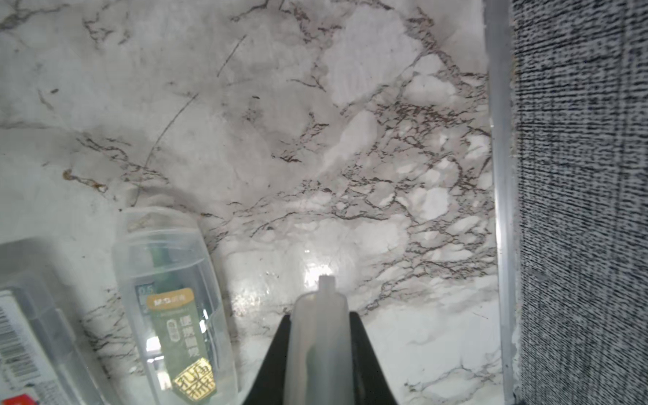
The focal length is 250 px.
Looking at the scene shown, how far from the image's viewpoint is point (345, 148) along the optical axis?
145mm

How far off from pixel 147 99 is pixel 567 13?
29.0 centimetres

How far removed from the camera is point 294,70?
128 mm

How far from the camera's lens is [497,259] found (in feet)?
0.645

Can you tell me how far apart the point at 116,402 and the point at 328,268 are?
0.151m

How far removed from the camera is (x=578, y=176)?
0.213 metres

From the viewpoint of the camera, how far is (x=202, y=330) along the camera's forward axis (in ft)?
0.450

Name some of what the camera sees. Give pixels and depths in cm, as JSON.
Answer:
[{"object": "green-labelled case", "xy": [177, 320], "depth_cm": 13.1}]

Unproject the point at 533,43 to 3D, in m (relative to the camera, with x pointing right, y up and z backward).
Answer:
(0.173, 0.123, -0.201)

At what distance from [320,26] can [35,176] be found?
0.507 ft

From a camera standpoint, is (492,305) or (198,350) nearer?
(198,350)

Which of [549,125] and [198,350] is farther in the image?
[549,125]

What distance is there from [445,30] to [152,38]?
0.156m

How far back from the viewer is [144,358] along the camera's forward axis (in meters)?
0.136

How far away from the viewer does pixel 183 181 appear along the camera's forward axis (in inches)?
5.08

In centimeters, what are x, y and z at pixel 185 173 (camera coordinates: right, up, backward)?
(-7.3, 1.5, -12.8)

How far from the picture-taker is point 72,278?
0.424ft

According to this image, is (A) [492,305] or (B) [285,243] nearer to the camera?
(B) [285,243]
